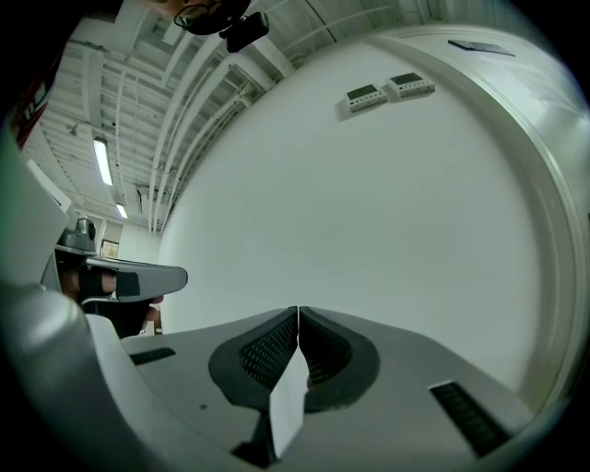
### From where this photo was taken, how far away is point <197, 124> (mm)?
1184

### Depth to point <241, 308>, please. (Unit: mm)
285

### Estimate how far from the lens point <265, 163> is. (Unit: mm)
376

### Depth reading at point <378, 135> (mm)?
194

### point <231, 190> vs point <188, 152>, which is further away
point <188, 152>

